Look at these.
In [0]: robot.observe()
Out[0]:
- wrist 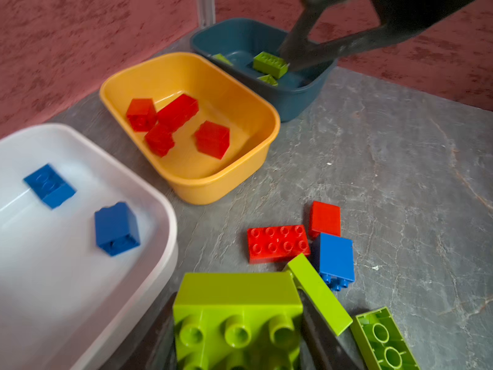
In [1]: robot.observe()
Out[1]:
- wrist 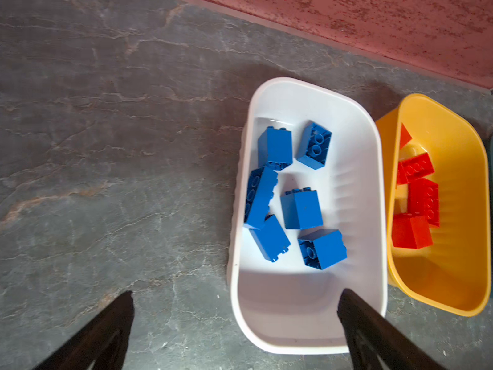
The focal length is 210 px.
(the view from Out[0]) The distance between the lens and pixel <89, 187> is 263 mm.
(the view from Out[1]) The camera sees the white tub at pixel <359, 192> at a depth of 260 mm.
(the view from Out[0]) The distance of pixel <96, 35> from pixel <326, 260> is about 518 mm.
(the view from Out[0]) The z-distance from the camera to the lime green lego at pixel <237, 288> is 81 mm.
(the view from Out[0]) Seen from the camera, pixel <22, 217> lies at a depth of 235 mm.
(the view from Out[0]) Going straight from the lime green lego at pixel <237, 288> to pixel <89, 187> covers 274 mm.
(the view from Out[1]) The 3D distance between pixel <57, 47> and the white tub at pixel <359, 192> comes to 377 mm.
